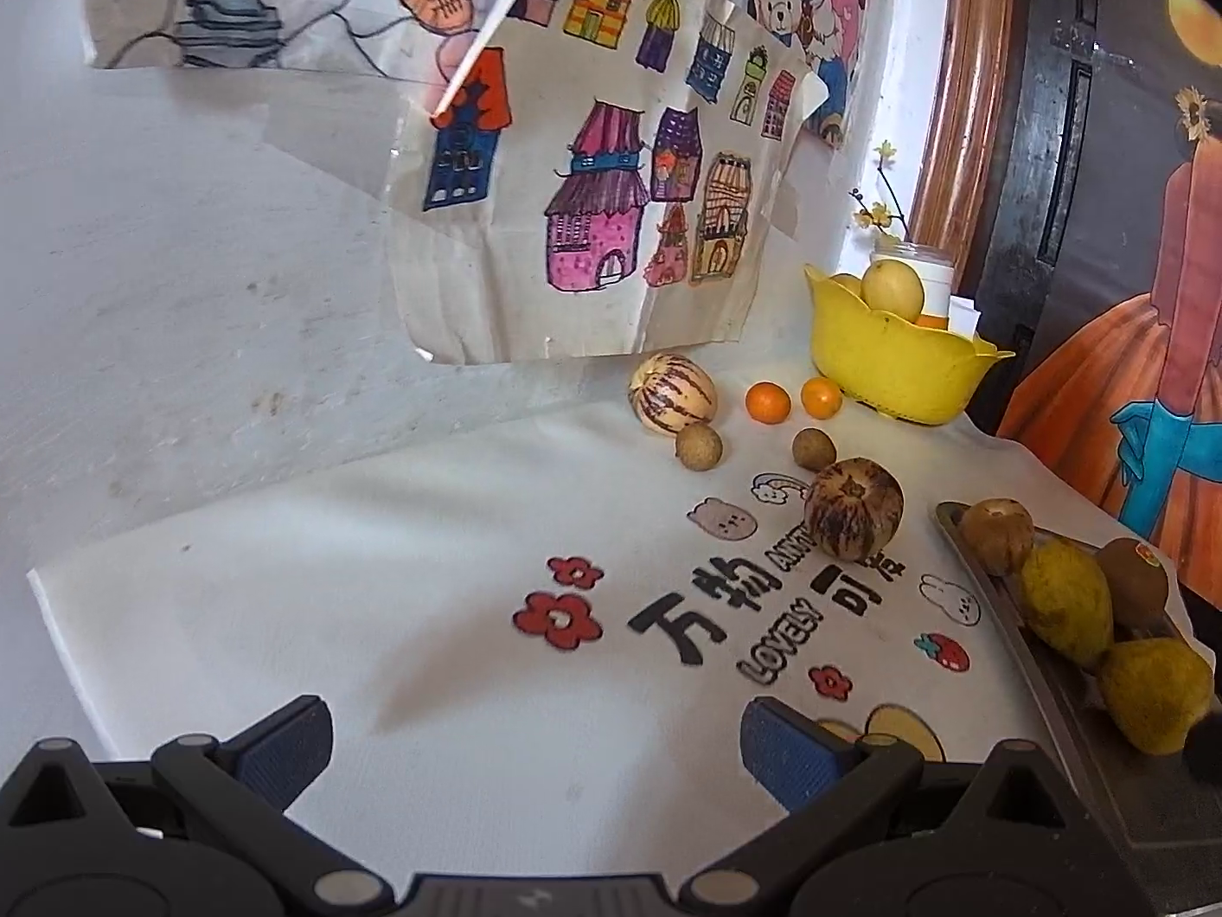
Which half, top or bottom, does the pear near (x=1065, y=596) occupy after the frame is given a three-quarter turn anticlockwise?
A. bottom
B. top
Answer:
A
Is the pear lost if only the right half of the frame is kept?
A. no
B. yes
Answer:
A
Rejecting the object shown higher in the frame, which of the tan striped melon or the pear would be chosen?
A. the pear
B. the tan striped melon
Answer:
A
